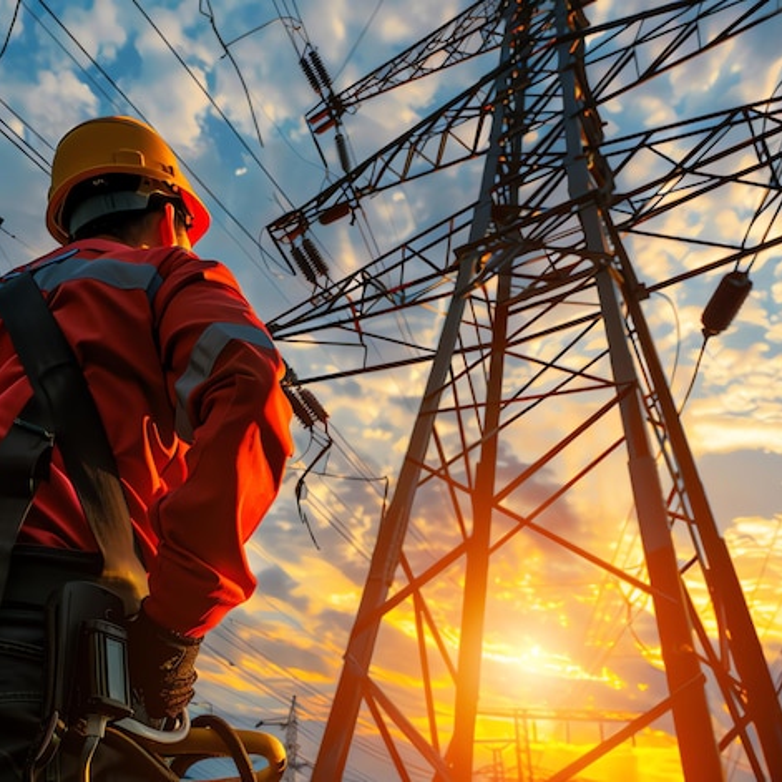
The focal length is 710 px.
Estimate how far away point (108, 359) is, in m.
0.965
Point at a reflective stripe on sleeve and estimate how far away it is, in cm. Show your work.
Location: (206, 364)
Edge pixels: (176, 432), (241, 324)
Span in pixels = sqrt((241 - 176)**2 + (432 - 324)**2) = 126 px
Real span ~ 15.9 cm
Distance from the camera = focal length * real span / span in pixels = 710 * 15.9 / 126 = 89.6 cm
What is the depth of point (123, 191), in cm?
134.5
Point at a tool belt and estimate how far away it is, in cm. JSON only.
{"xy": [17, 590], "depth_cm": 81.7}
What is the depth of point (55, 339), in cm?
96.7
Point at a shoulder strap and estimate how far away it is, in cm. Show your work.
Location: (75, 430)
Edge pixels: (15, 278), (138, 610)
Span in pixels = sqrt((138 - 15)**2 + (610 - 278)**2) = 354 px
Real span ~ 45.7 cm
Distance from the camera = focal length * real span / span in pixels = 710 * 45.7 / 354 = 91.7 cm
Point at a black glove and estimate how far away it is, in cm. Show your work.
Location: (161, 668)
Edge pixels: (145, 616), (171, 716)
Span in pixels = sqrt((171 - 145)**2 + (716 - 616)**2) = 103 px
Real span ~ 12.7 cm
Distance from the camera = focal length * real span / span in pixels = 710 * 12.7 / 103 = 87.5 cm
